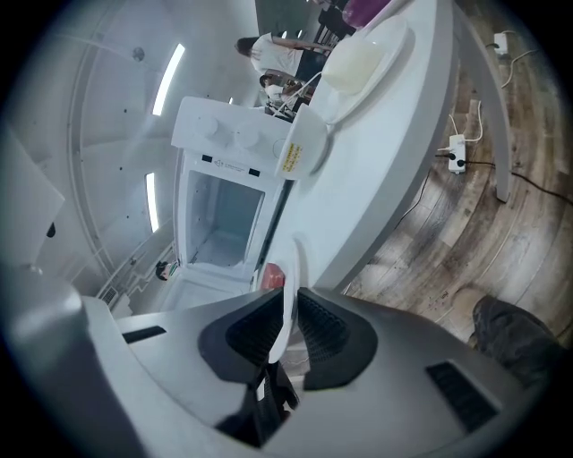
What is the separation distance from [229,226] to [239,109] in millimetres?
485

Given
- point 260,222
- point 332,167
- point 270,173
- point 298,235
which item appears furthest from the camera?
point 260,222

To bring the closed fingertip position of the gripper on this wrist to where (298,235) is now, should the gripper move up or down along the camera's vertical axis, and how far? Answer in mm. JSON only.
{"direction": "up", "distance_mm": 39}

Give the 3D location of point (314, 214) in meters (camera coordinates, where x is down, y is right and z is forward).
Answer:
(-0.010, 0.027, 0.140)

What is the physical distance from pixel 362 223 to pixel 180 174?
33.7 cm

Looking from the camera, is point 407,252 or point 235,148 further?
point 407,252

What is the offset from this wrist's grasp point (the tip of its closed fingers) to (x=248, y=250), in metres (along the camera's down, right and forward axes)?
(0.016, -0.096, 0.228)

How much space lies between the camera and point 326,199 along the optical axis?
0.12 m

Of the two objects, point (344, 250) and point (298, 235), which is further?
point (298, 235)

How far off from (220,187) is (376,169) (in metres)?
0.54

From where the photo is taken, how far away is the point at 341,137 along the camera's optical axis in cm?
11.5

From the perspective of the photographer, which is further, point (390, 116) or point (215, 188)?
point (215, 188)

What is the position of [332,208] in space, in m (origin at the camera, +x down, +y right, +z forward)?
(-0.012, 0.034, 0.102)

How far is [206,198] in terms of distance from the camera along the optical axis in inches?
16.93

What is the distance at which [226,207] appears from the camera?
0.53 metres

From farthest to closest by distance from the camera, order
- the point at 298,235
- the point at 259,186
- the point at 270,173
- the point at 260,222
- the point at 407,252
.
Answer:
1. the point at 407,252
2. the point at 260,222
3. the point at 259,186
4. the point at 270,173
5. the point at 298,235

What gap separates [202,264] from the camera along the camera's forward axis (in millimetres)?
368

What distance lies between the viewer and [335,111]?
0.422 ft

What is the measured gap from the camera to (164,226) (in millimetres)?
3058

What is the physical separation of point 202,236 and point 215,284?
0.20 m

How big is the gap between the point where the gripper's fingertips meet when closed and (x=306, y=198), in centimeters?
11.3

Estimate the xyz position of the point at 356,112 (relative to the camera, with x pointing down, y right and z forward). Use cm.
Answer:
(-10.1, 6.1, 9.3)

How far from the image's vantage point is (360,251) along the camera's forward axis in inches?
3.19

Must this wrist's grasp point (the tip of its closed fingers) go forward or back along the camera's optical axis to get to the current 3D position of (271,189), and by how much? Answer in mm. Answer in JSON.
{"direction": "forward", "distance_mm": 170}

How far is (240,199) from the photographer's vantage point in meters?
0.53

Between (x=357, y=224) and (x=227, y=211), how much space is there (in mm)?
560

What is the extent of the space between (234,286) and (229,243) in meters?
0.22
